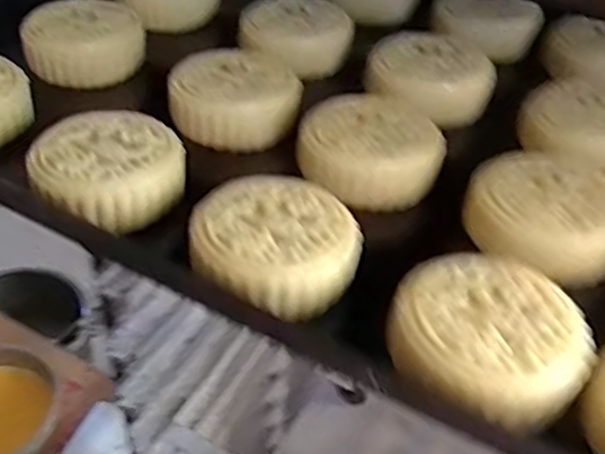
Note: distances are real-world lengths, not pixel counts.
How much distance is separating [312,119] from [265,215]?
9.0 centimetres

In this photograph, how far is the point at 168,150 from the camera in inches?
13.06

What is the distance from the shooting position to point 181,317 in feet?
2.811

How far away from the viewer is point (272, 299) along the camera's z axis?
0.899ft

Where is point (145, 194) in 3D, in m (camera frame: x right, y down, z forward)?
(-0.071, -0.015, 0.315)

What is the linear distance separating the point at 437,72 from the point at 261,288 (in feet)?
0.663

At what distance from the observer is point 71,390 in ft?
3.741

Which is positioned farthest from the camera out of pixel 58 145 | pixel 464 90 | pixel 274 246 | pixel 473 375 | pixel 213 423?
pixel 213 423

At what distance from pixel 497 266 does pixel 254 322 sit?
0.336ft

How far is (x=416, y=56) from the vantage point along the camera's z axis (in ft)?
1.377

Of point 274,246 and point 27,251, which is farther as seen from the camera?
point 27,251

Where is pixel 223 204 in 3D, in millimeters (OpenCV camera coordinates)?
(-35, -10, 306)

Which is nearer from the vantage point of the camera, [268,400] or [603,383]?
[603,383]

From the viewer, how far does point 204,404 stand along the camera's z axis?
3.446 ft

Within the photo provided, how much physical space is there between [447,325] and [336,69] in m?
0.240

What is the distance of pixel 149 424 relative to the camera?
901mm

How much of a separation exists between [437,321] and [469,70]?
0.210 meters

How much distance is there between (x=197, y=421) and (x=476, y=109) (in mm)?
778

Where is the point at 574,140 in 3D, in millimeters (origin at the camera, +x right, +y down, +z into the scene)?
(143, -45, 378)

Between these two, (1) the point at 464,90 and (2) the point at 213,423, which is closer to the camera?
(1) the point at 464,90

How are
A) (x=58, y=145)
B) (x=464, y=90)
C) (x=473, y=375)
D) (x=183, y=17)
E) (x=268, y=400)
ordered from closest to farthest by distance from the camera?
1. (x=473, y=375)
2. (x=58, y=145)
3. (x=464, y=90)
4. (x=183, y=17)
5. (x=268, y=400)

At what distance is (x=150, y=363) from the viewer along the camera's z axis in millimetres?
832

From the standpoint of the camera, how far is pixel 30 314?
1632 millimetres
